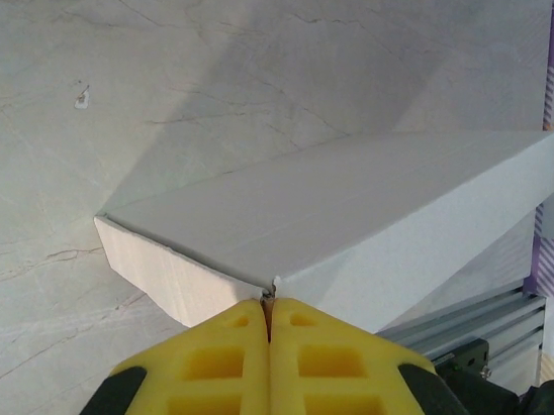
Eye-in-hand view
How far does the hand have to reach forward to get level with the paper box seen at (353, 203), in centimetres?
About 5.7 centimeters.
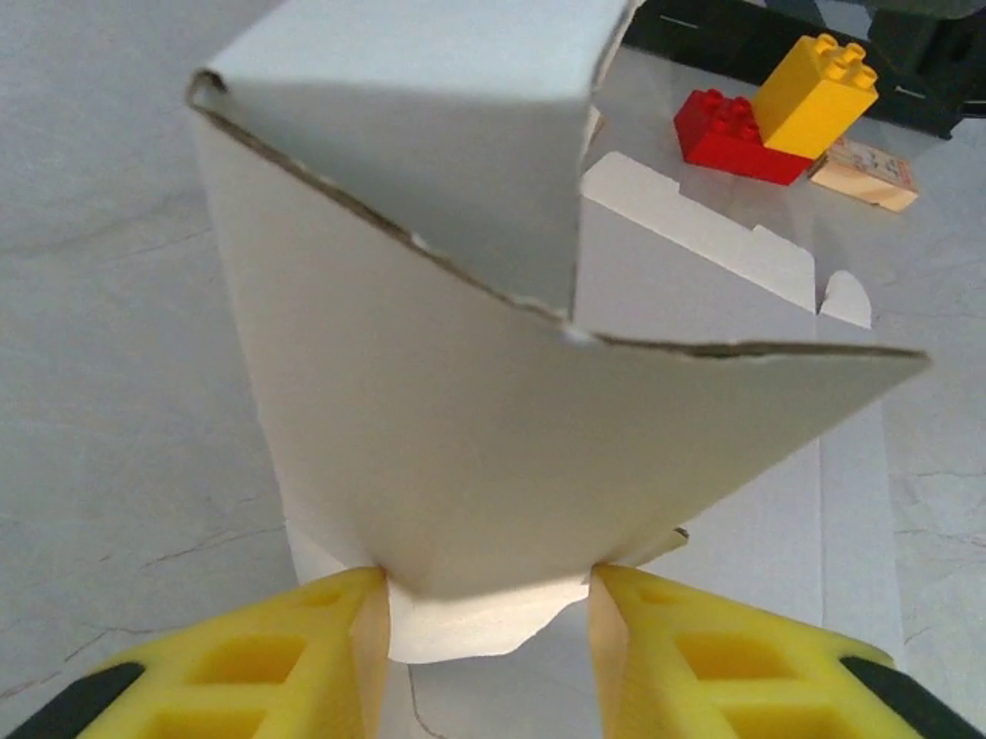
How far does the hand have to reach forward to get level with the pale block seen at (863, 171), in centimetres?
About 26.4 centimeters.
